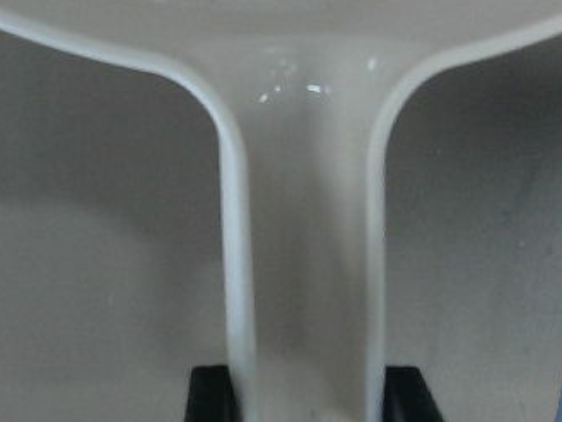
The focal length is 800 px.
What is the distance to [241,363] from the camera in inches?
6.07

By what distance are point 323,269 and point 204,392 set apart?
0.037m

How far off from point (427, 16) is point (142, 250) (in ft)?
0.334

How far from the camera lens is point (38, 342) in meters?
0.228

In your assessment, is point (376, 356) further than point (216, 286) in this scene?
No

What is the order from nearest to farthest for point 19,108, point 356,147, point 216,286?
point 356,147, point 19,108, point 216,286

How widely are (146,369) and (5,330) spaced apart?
4.2cm

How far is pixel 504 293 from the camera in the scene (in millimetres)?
241

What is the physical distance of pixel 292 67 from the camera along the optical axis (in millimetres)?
159

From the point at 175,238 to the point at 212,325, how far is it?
2.9 centimetres

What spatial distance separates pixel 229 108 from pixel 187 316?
96 millimetres

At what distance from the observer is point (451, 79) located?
0.718 feet

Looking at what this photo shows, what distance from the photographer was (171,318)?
23.0cm

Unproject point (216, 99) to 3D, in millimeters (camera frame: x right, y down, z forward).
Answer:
(-12, -21, 148)

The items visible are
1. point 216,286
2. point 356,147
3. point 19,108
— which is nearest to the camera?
point 356,147

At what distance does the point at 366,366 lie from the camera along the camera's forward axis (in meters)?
0.158

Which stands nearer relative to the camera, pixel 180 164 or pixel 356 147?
pixel 356 147

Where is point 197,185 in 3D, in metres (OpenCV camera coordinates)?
(-0.023, -0.007, 0.219)

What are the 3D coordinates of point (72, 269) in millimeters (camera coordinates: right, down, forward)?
(-58, 16, 222)

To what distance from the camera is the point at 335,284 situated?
16.2 centimetres

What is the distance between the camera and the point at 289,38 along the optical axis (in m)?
0.160

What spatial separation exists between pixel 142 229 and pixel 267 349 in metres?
0.073

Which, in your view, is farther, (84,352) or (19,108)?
(84,352)
